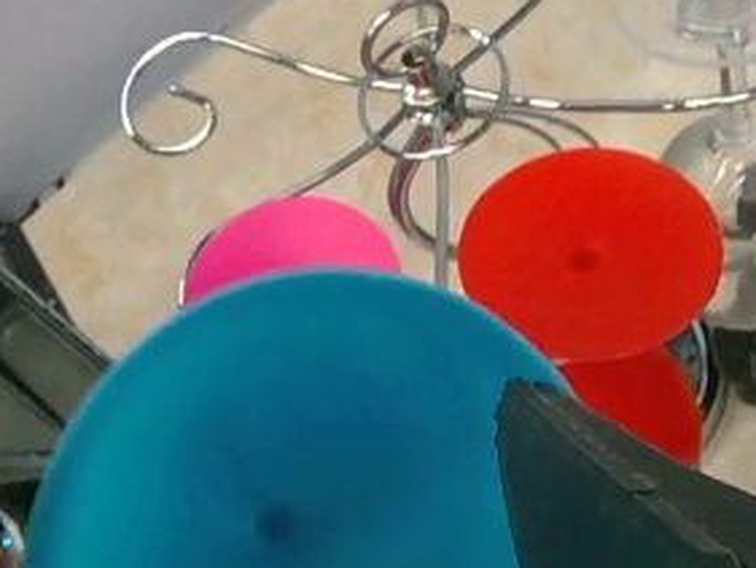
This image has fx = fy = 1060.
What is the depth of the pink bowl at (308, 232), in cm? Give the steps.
True span ≈ 6.3 cm
Opposite edges: (196, 258), (381, 227)
Span in pixels = √((381 − 196)² + (258 − 227)²) = 188 px
Depth = focal length × true span / span in pixels = 1060 × 6.3 / 188 = 35.5 cm
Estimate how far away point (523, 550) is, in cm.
14.0
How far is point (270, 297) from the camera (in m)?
0.15
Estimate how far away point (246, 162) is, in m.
0.84
